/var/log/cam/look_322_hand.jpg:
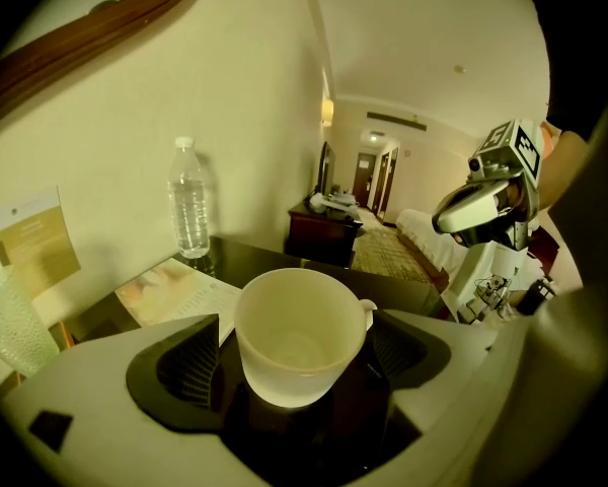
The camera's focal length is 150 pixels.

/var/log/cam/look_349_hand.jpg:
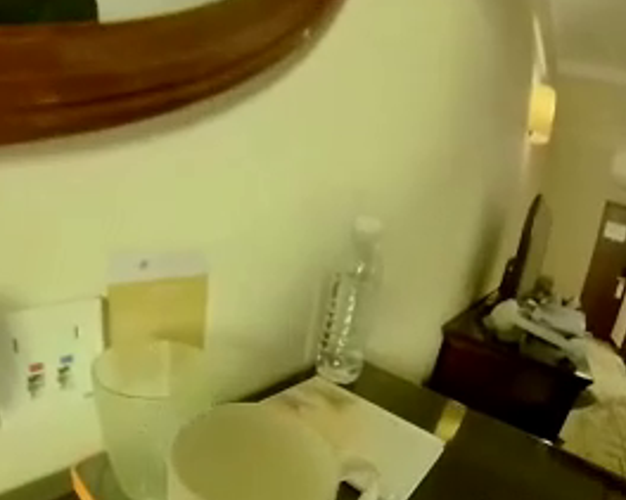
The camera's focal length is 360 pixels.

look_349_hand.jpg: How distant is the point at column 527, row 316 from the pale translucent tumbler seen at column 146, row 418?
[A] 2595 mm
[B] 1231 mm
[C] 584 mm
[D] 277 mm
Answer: [B]
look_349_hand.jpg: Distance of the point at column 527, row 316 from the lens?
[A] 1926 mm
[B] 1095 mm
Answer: [B]
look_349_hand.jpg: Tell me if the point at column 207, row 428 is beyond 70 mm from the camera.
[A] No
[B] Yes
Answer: [B]
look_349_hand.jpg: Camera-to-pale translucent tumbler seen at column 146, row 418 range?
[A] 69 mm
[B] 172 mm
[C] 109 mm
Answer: [B]
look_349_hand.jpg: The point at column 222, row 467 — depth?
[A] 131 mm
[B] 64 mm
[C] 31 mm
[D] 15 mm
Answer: [A]
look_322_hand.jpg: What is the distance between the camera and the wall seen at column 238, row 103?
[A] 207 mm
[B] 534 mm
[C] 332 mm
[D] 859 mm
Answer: [C]
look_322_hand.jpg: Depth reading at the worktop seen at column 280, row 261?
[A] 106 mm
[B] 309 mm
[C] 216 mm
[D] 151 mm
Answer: [B]
